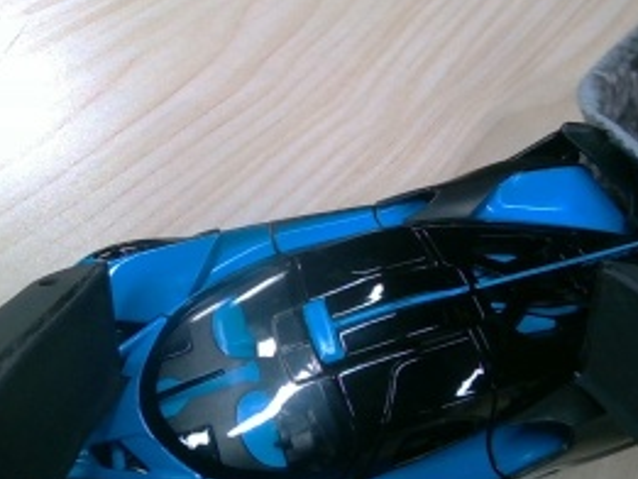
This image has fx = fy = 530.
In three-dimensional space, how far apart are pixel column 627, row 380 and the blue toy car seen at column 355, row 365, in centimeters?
4.1

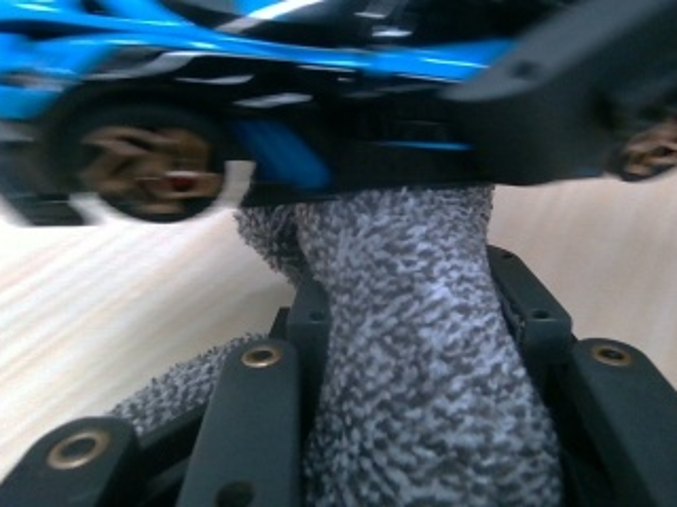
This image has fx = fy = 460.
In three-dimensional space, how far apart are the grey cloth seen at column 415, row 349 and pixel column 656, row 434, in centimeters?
3.0

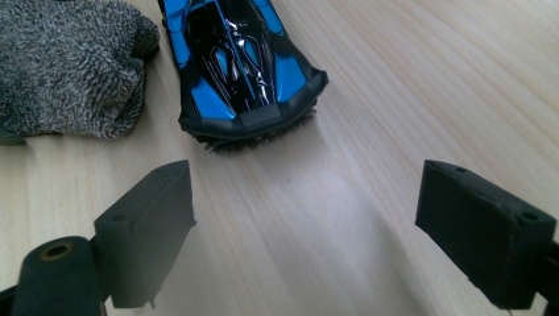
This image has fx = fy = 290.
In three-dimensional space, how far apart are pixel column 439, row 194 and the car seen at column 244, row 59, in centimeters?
10.3

